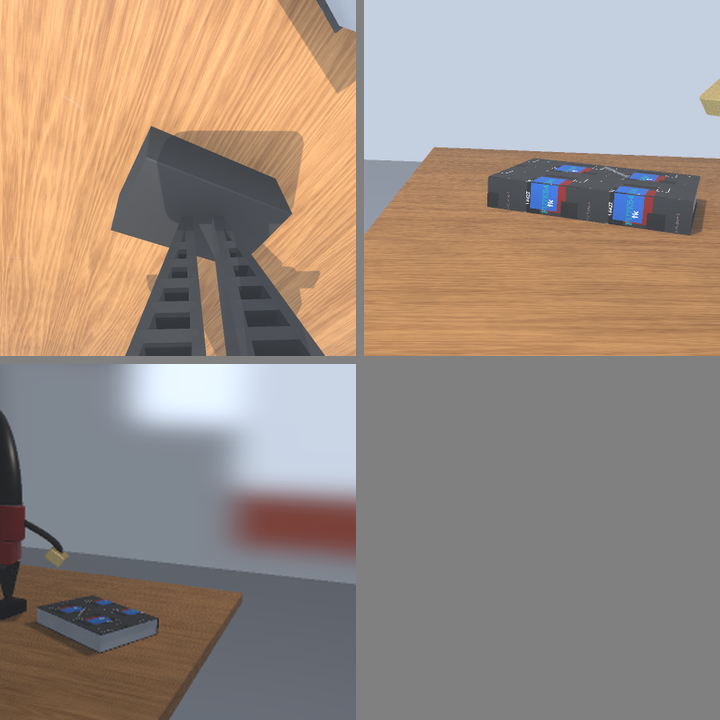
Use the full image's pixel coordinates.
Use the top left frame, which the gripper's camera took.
Query: Tell me how much more distant point (18,219) is than the block located at (198,192).
(A) 0.090 m
(B) 0.013 m
(C) 0.024 m
(D) 0.047 m
Result: D
Query: checking depth order, point (160,0) or point (302,146) nearer the camera?
(A) point (302,146)
(B) point (160,0)
Result: B
Query: Identify the one closer to the camera: point (245,16) or point (352,253).
(A) point (352,253)
(B) point (245,16)
Result: B
Query: I want to know how far point (174,28) is from the camera.
(A) 0.177 m
(B) 0.103 m
Result: B
Query: Estimate, in the real 3D scene, the distance from point (245,16) to the block located at (198,192).
(A) 0.069 m
(B) 0.025 m
(C) 0.015 m
(D) 0.041 m
Result: A
Query: At what distance from the camera does point (46,79) appear?
(A) 0.114 m
(B) 0.185 m
(C) 0.301 m
Result: A
